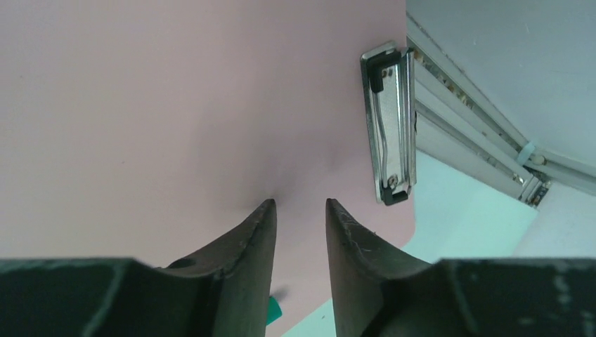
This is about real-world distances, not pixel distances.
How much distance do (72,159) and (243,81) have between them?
6.4 cm

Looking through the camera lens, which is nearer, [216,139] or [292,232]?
[216,139]

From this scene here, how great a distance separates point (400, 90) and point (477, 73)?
0.514 feet

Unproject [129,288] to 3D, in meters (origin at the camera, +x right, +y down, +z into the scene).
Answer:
(-0.020, 0.014, 0.035)

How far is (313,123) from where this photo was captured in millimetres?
145

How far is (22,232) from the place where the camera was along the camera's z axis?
10.1 cm

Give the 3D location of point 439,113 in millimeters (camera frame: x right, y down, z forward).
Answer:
(109, -44, 235)

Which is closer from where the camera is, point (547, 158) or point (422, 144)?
point (422, 144)

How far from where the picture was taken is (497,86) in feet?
0.889

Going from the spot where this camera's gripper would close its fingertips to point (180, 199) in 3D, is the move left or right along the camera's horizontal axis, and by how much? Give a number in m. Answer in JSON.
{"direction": "left", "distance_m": 0.048}

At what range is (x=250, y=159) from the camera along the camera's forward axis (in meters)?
0.135

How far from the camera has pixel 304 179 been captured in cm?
15.7

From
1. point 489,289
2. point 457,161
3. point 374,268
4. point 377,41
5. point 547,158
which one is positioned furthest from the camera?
point 547,158

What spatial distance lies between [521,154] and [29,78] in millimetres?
503

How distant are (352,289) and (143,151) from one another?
0.283ft

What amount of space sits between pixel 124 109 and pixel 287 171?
0.075 m

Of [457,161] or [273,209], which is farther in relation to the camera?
[457,161]

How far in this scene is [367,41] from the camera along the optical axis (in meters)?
0.141

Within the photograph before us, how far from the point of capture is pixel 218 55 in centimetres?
10.9

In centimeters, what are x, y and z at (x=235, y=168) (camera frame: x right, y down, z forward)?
(-2.8, 0.0, 13.3)

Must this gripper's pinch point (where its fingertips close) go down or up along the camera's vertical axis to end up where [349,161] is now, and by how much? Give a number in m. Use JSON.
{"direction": "up", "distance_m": 0.022}

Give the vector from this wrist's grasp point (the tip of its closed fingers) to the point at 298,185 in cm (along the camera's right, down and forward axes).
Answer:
(0.1, -0.9, 0.7)

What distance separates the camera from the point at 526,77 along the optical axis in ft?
0.748

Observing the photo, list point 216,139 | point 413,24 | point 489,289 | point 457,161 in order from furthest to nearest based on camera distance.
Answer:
point 457,161
point 413,24
point 216,139
point 489,289

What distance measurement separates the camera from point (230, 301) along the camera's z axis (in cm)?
6.9

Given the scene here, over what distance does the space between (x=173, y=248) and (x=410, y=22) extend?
0.707 ft

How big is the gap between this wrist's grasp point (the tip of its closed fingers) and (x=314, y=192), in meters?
0.019
